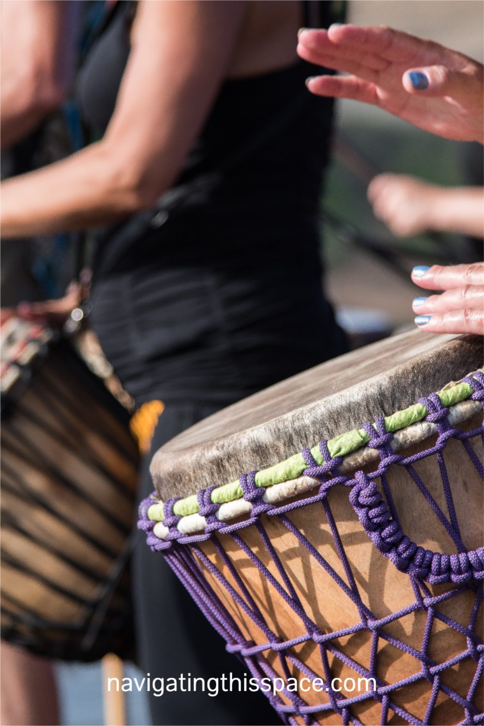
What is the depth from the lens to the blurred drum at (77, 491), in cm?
417.5
